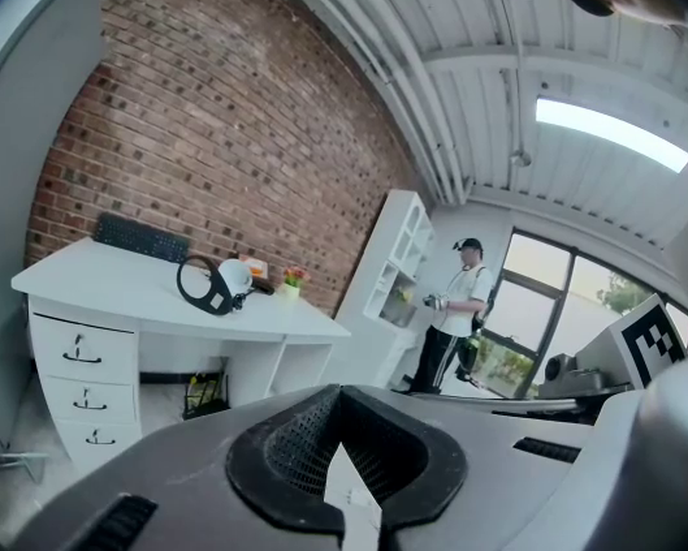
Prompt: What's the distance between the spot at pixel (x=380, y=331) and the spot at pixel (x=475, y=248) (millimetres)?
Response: 1026 millimetres

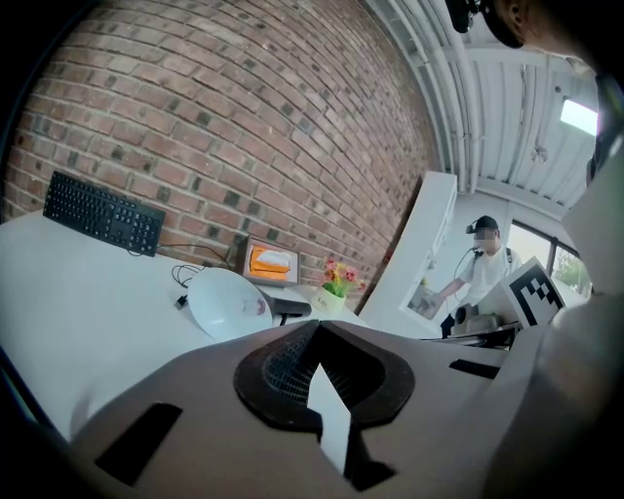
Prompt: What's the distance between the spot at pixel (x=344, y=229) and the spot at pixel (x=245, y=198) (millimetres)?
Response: 485 millimetres

